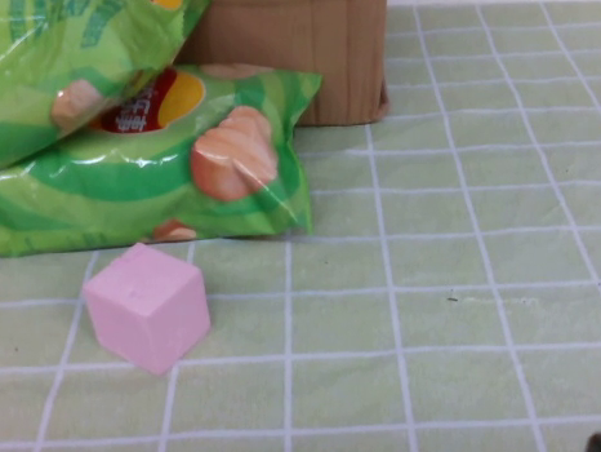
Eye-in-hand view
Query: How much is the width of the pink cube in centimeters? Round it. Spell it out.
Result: Five centimetres.
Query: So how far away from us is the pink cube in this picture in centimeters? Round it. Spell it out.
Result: Thirty-one centimetres.
